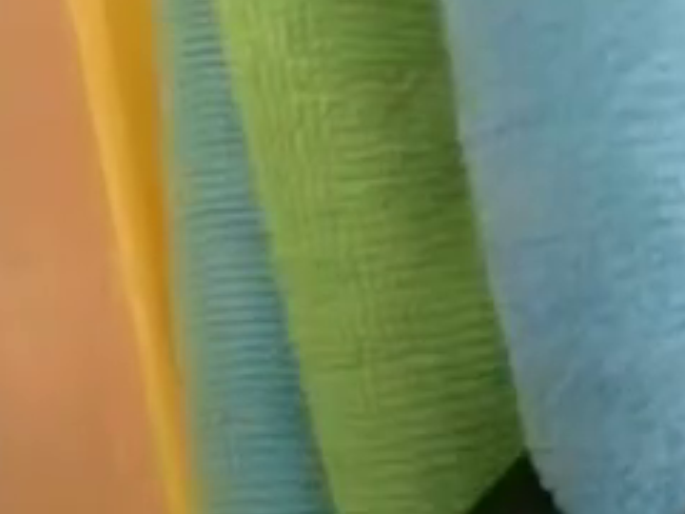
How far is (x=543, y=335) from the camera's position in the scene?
3.28 inches

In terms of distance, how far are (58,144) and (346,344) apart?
0.094m

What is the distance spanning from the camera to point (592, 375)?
81mm

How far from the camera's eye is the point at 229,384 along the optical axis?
122 mm

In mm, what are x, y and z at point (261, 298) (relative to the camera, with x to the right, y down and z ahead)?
(-10, 6, 122)

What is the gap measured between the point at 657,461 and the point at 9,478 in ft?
0.426

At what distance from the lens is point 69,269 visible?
0.183 m

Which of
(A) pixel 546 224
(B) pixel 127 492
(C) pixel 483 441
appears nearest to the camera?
(A) pixel 546 224

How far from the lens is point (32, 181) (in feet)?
0.605

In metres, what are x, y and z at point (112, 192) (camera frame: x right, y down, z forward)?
(-0.042, -0.011, 0.188)

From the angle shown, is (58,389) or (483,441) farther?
(58,389)

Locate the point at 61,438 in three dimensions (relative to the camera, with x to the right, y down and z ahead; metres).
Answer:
(-0.050, 0.033, 0.177)

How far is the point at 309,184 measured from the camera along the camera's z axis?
12.0cm

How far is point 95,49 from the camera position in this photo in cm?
19.1

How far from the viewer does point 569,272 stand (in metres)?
0.083

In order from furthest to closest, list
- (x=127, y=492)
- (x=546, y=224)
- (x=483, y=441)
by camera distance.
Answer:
(x=127, y=492)
(x=483, y=441)
(x=546, y=224)

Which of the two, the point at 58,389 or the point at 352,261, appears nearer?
the point at 352,261

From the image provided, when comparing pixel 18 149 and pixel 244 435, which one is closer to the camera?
pixel 244 435

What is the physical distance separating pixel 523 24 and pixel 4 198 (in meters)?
0.123

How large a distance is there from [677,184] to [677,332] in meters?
0.014

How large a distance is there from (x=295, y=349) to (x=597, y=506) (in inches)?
1.95

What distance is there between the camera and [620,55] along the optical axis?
0.084 metres

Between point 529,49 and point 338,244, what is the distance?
3.9 centimetres
